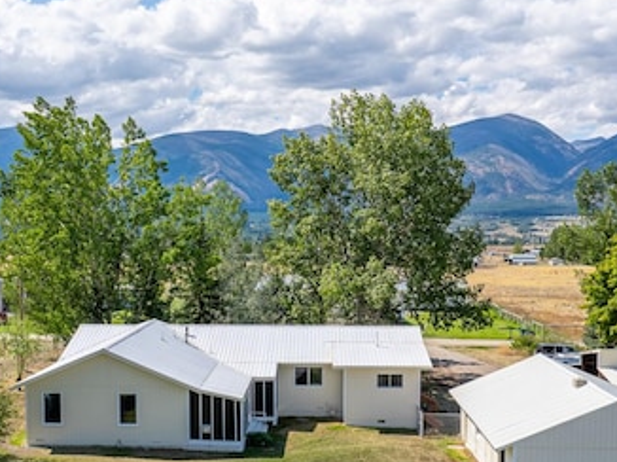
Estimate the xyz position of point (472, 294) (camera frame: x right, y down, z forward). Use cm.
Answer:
(937, 368, 4548)

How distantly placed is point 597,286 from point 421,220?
412 inches

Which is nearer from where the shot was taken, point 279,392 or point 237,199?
point 279,392

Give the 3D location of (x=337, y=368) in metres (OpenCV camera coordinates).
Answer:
(1.27, 6.00, 34.21)

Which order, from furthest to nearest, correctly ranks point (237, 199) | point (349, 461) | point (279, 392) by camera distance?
point (237, 199) > point (279, 392) > point (349, 461)

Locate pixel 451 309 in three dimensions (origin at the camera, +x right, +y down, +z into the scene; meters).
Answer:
(8.15, 4.53, 45.21)

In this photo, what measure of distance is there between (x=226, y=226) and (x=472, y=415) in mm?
34594

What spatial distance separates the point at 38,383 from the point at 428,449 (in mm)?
15312

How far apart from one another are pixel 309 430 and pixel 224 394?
17.6 ft

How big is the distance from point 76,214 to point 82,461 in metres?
21.0

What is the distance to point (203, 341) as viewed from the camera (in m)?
36.9

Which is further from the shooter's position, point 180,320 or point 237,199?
point 237,199

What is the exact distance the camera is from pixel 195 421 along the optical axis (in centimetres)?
3027

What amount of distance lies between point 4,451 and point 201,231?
21924mm

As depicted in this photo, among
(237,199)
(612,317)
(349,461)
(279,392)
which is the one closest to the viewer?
(349,461)

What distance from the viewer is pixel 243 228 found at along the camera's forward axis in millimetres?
63689

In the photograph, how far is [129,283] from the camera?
1916 inches

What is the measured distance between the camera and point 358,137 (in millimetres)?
47315

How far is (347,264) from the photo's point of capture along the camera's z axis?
149ft

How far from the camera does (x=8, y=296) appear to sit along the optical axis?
54140 mm

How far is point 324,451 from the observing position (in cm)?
2916

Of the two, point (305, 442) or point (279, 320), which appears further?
point (279, 320)

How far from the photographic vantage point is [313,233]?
46.2m
